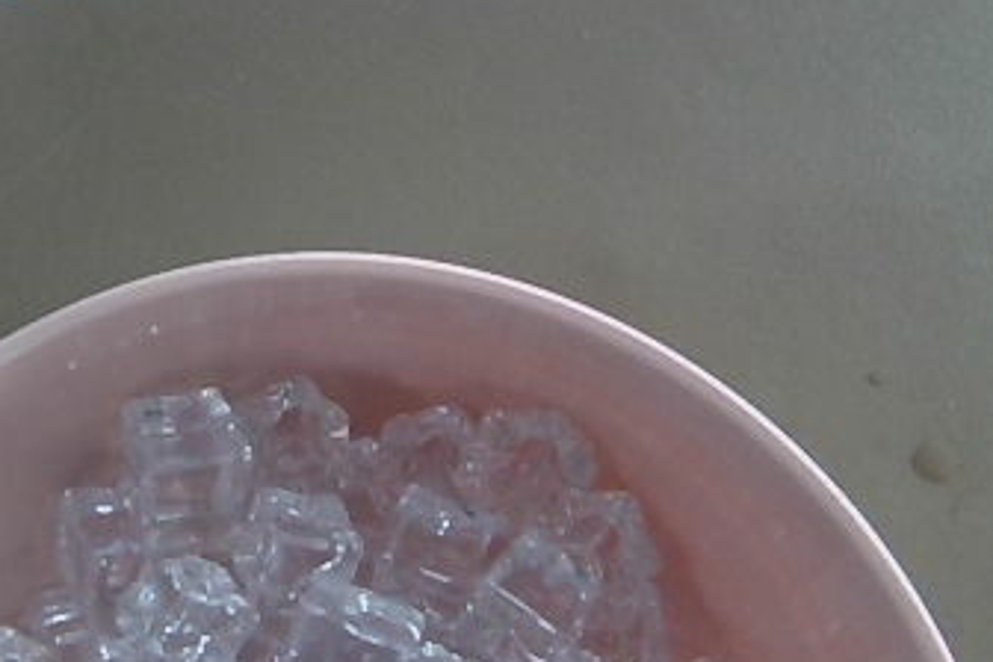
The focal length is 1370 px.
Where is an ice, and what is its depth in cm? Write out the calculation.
Position in the image: (184, 616)
Endpoints: (134, 583), (238, 650)
Apparent size = √((238 − 134)² + (650 − 583)²) = 124 px
Actual size ≈ 2.4 cm
Depth = focal length × actual size ÷ apparent size = 1370 × 2.4 ÷ 124 = 26.5 cm
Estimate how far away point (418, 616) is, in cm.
25.8
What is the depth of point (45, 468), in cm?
25.9
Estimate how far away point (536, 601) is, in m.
0.261
